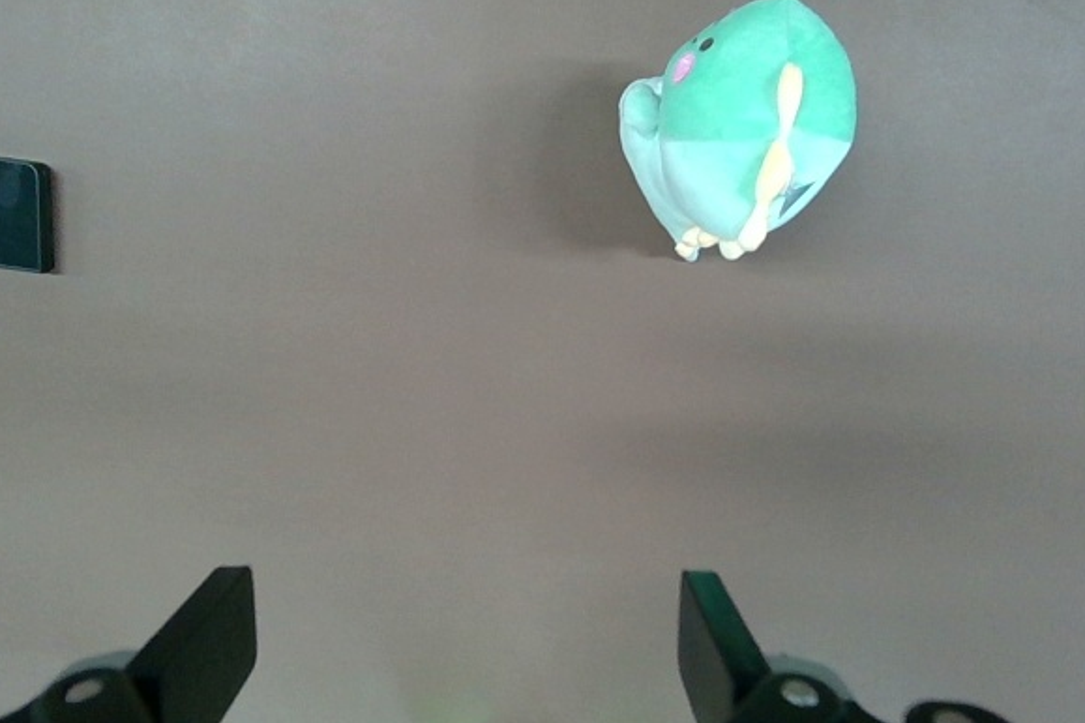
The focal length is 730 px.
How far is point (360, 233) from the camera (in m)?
0.558
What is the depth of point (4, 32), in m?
0.528
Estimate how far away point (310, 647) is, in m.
0.647
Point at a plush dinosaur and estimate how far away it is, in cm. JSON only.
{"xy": [735, 135], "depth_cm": 36.6}
